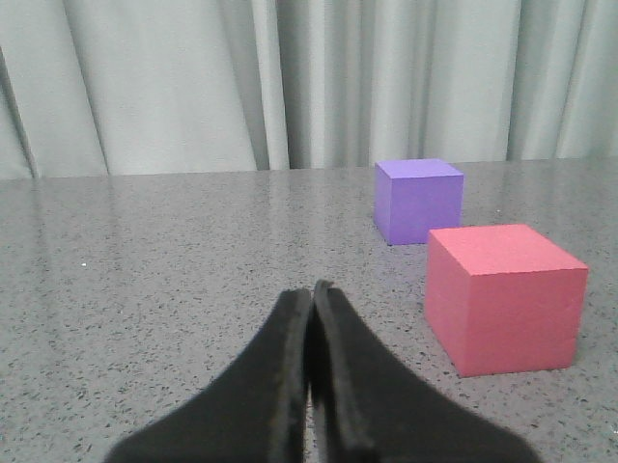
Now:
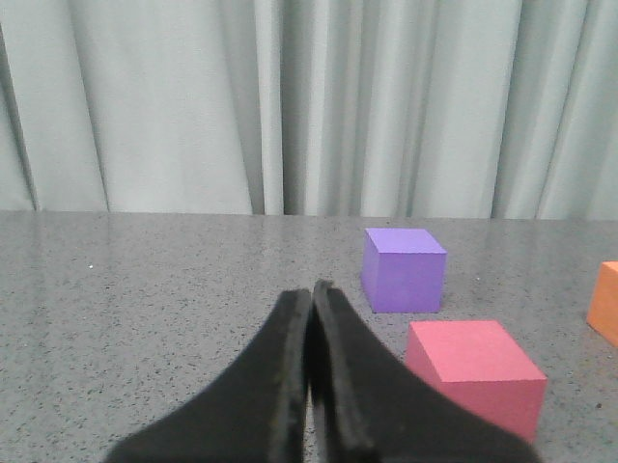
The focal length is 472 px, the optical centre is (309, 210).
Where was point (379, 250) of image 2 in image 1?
[392, 176]
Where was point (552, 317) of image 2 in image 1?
[582, 239]
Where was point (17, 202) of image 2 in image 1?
[16, 170]
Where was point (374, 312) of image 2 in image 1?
[389, 244]
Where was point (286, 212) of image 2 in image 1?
[292, 166]
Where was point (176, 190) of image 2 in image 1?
[176, 150]
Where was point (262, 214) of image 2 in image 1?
[267, 169]
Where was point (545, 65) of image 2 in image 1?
out of view
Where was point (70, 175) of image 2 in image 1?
[66, 139]
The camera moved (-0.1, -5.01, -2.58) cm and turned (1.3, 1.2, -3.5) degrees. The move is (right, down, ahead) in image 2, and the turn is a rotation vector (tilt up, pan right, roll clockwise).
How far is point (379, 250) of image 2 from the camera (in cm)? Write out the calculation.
Match in image 1: (392, 176)
Lens distortion: small
Without the rotation = (392, 176) rotated by (-1.3, -1.2, 3.5) degrees = (383, 192)
Parallax in y = 192 - 250 = -58 px
Pixels from centre = 192 - 210 = -18 px
Depth = (focal length × move down - pixels from centre × move ahead) / parallax = (472 × (-5.01) - (-18) × (-2.58)) / (-58) = (-2364.72 - 46.44) / (-58) = -2411.16 / (-58) = 41.6 cm
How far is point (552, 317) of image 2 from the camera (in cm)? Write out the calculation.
Match in image 1: (582, 239)
Lens distortion: small
Without the rotation = (582, 239) rotated by (-1.3, -1.2, 3.5) degrees = (567, 266)
Parallax in y = 266 - 317 = -51 px
Pixels from centre = 266 - 210 = 56 px
Depth = (focal length × move down - pixels from centre × move ahead) / parallax = (472 × (-5.01) - 56 × (-2.58)) / (-51) = (-2364.72 - (-144.48)) / (-51) = -2220.24 / (-51) = 43.5 cm
